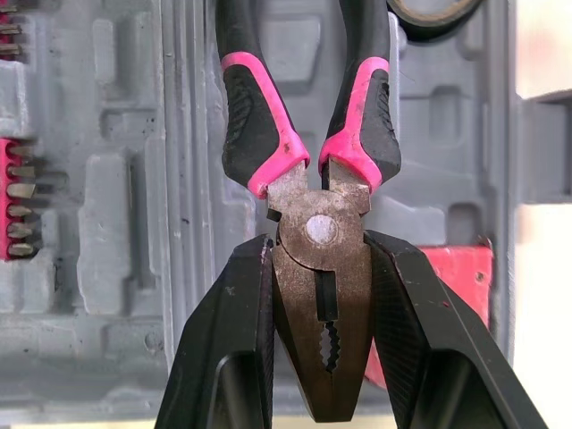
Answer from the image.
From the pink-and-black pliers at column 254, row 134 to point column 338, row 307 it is 48mm.
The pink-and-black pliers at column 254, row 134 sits 92mm from the camera.
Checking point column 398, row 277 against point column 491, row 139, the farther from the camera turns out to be point column 491, row 139.
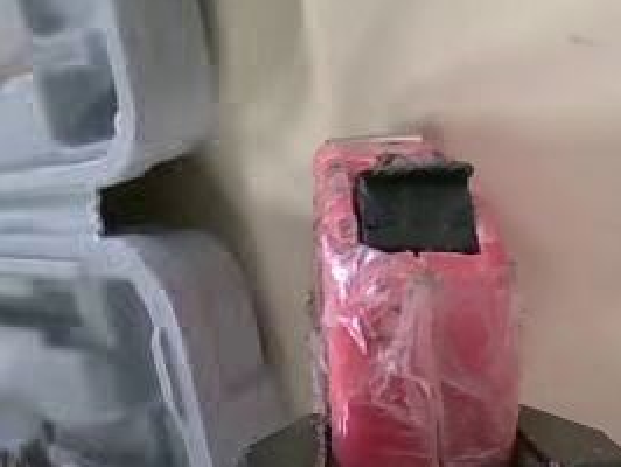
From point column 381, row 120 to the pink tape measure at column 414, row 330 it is 53mm.
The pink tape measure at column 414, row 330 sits 80mm from the camera.
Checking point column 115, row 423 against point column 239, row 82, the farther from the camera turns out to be point column 115, row 423.
